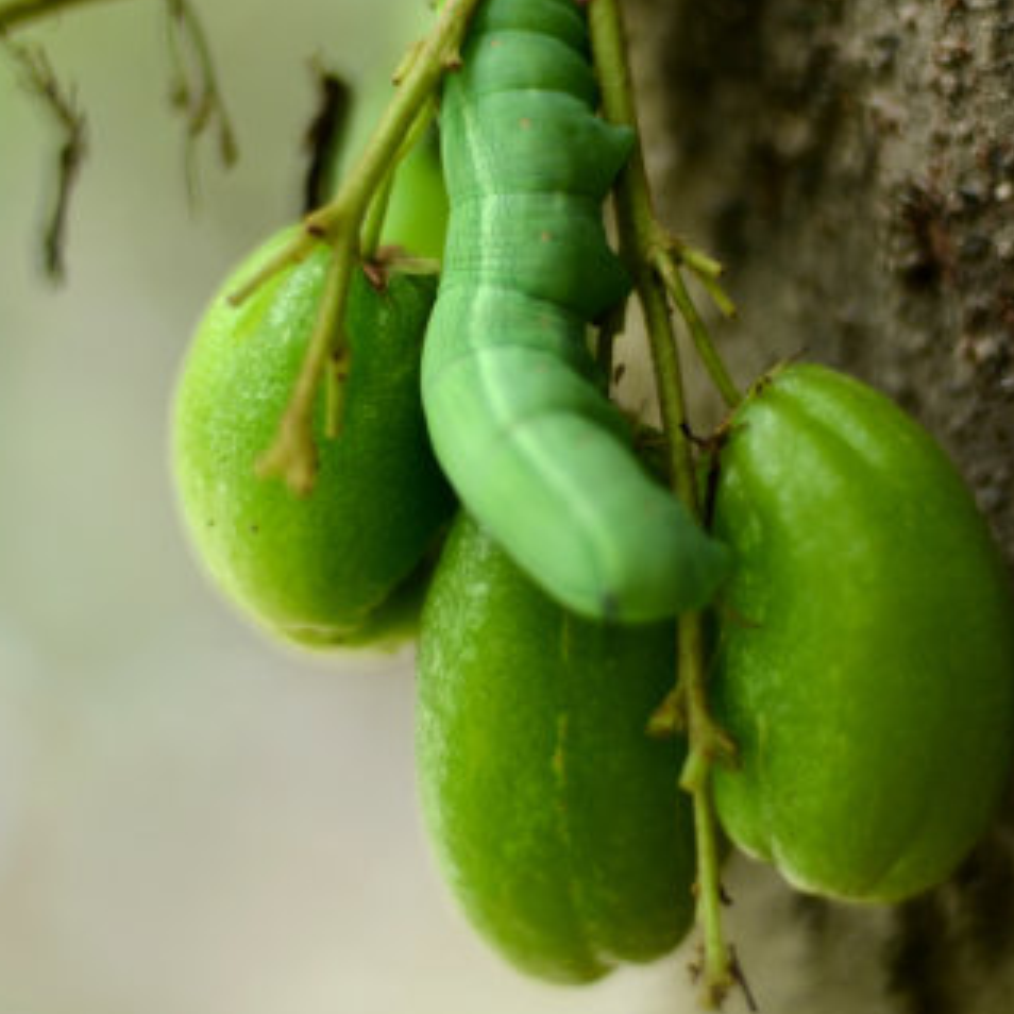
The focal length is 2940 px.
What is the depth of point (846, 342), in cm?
31.1
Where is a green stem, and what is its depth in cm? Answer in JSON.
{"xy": [658, 317], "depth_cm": 25.9}
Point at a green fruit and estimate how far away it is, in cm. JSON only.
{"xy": [856, 642], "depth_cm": 25.1}
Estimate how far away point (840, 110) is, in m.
0.305
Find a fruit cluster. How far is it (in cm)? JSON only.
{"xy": [578, 693], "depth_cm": 26.0}
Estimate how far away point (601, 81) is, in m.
0.272
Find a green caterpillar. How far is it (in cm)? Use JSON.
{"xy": [543, 314], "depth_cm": 25.7}
